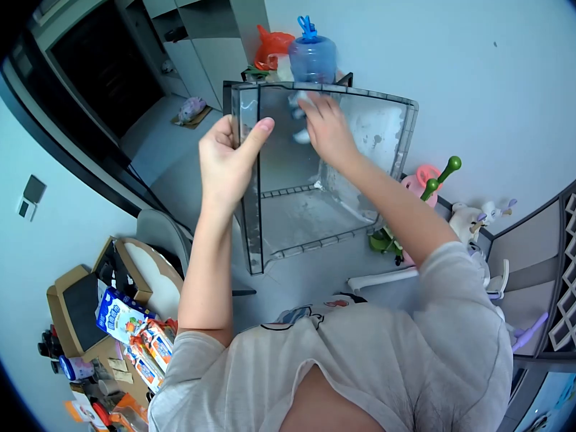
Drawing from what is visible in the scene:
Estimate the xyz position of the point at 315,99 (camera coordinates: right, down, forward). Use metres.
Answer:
(0.046, -0.213, 0.362)

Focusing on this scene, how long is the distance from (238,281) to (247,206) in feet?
3.97

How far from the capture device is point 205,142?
223mm

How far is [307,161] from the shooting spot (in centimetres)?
58.9

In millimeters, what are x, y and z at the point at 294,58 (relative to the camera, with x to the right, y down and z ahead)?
(15, -805, 927)

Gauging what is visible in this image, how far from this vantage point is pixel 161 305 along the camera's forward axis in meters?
0.69

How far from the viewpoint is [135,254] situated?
79.1cm

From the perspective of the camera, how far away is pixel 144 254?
78.7 centimetres

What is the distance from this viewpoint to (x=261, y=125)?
0.731 ft

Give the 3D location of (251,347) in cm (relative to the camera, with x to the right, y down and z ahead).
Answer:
(-4.8, 16.4, 24.0)

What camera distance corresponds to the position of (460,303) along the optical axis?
0.18 metres

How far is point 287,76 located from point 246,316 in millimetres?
1599

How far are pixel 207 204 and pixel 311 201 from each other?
0.33m

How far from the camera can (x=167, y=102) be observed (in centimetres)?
245.1

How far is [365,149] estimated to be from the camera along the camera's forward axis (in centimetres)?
42.5

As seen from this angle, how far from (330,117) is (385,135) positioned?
0.12m
